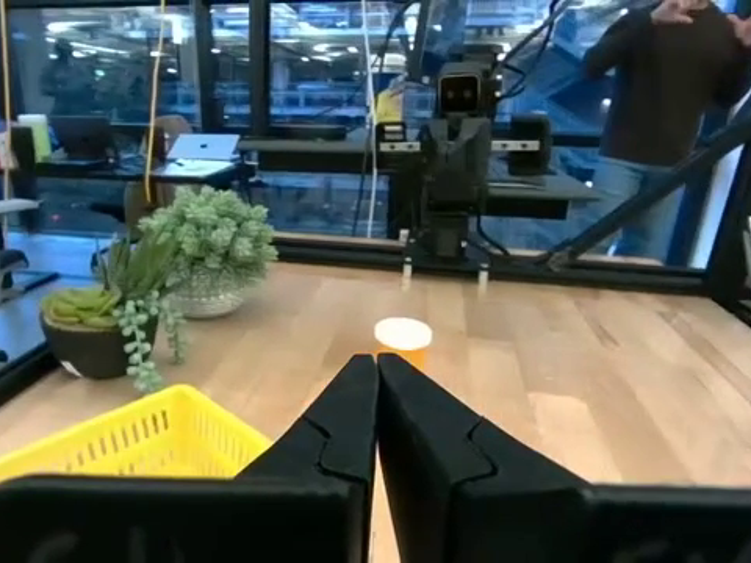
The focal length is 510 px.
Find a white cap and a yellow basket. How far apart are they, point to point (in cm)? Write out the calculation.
White cap: pixel (402, 333), depth ≈ 40.5 cm
Yellow basket: pixel (166, 437), depth ≈ 33.3 cm
Gap across the image ≈ 17.8 cm
Depth gap = 40.5 - 33.3 = 7.2 cm
Total distance = √(gap across the image² + depth gap²) = √(17.8² + 7.2²) = 19.2 cm
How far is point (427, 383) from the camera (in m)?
0.09
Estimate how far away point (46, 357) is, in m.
0.46
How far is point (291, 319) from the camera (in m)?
0.58
